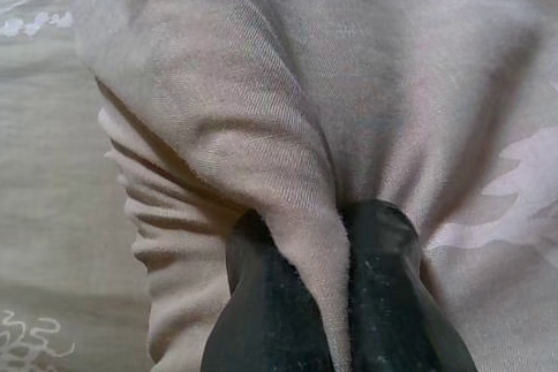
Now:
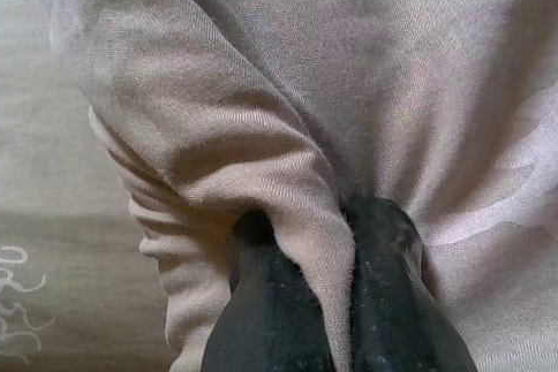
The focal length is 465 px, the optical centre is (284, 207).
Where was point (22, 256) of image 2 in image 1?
[56, 326]
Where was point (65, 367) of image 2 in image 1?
out of view
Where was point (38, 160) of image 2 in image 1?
[71, 246]
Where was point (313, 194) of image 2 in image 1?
moved
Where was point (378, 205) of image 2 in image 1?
on the gripper
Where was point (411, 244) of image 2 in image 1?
on the gripper
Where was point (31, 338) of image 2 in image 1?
out of view
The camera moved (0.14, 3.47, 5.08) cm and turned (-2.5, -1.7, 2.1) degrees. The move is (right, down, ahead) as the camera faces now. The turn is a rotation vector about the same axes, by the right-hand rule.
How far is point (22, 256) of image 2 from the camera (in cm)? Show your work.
In image 1: (56, 326)
Lens distortion: small
Corrected for the turn = (56, 326) rotated by (2.5, 1.7, -2.1) degrees = (79, 311)
Parallax in x = 79 - 22 = 57 px
Pixels from centre = 79 - 284 = -205 px
Depth = (focal length * move right - pixels from centre * move ahead) / parallax = (465 * 0.14 - (-205) * 5.08) / 57 = (65.1 - (-1041.4)) / 57 = 1106.5 / 57 = 19.4 cm
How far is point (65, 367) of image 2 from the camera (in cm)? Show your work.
In image 1: out of view, so can't triangulate
Depth ≈ 19.4 cm
